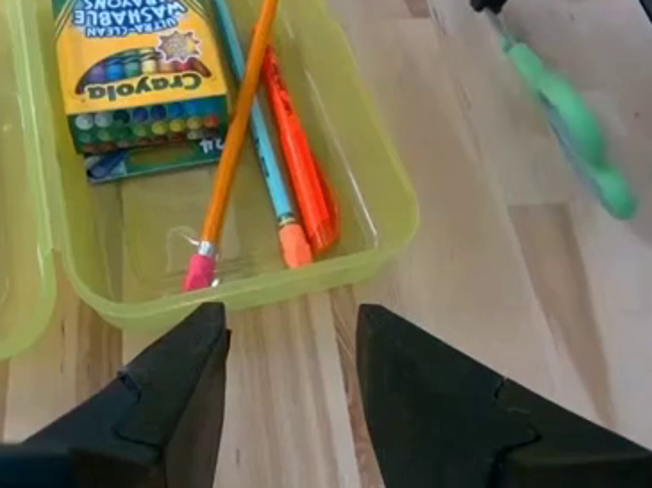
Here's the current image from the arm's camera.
| the yellow case located at (377, 174) depth along approach from the jaw tips | 16.1 cm. |
| side offset from the jaws to the yellow case located at (377, 174) | Right by 4.8 cm. |
